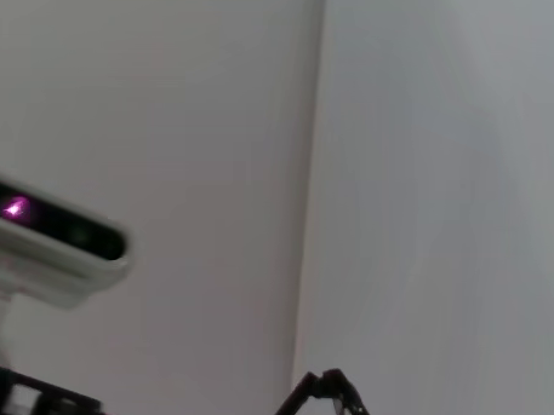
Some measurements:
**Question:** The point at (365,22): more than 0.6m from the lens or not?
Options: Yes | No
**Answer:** Yes

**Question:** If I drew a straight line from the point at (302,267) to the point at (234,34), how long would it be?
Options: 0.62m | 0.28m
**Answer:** 0.28m

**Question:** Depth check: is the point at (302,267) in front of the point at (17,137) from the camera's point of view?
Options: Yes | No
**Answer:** No

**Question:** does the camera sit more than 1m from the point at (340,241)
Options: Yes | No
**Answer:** No

